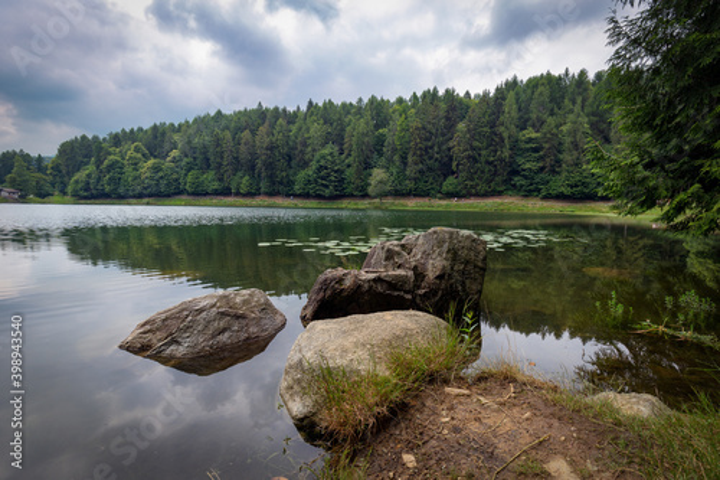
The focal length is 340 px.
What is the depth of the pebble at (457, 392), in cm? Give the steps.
Endpoints: (444, 390), (471, 393)
Physical span ≈ 30.5 cm
Apparent span = sqrt((471 - 444)^2 + (393 - 390)^2) = 27 px
Depth = focal length * physical span / apparent span = 340 * 30.5 / 27 = 384.1 cm
